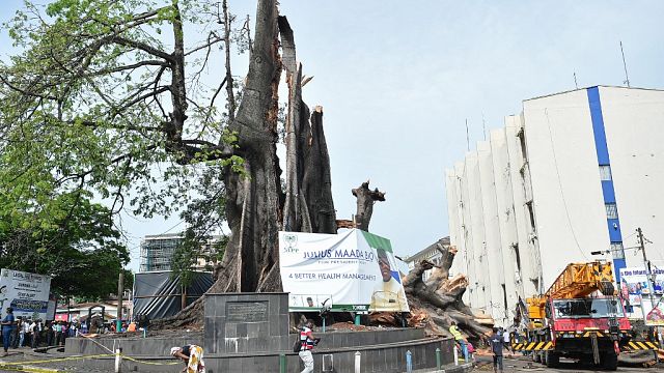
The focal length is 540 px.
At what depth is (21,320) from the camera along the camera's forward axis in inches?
807

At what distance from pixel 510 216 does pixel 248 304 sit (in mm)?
35686

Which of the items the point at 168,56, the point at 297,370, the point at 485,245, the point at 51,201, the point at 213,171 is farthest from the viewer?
the point at 485,245

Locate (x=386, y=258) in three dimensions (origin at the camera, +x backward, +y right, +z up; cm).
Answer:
(-1764, 179, -236)

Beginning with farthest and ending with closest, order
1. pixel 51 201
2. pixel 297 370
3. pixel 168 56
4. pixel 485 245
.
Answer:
pixel 485 245, pixel 168 56, pixel 51 201, pixel 297 370

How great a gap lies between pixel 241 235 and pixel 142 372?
18.3 feet

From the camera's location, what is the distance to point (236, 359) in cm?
1069

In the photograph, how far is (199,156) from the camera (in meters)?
14.5

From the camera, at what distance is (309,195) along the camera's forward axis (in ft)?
65.1

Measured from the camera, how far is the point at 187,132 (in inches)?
604

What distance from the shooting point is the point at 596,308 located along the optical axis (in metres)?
17.8

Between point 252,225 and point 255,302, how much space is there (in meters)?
4.56

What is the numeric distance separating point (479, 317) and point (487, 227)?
76.2 feet

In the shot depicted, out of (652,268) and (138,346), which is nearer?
(138,346)

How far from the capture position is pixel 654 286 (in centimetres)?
2916

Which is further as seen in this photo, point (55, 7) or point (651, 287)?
point (651, 287)

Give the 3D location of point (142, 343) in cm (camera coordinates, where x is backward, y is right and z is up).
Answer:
(-1248, -439, -365)

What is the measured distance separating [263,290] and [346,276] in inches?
92.5

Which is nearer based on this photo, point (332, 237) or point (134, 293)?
point (332, 237)

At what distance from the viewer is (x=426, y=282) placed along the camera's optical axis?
27312 mm

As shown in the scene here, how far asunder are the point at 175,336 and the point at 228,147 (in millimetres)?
5858

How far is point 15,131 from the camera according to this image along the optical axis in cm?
1334

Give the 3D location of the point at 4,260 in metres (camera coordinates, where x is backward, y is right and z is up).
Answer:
(-28.27, -17.20, -3.90)
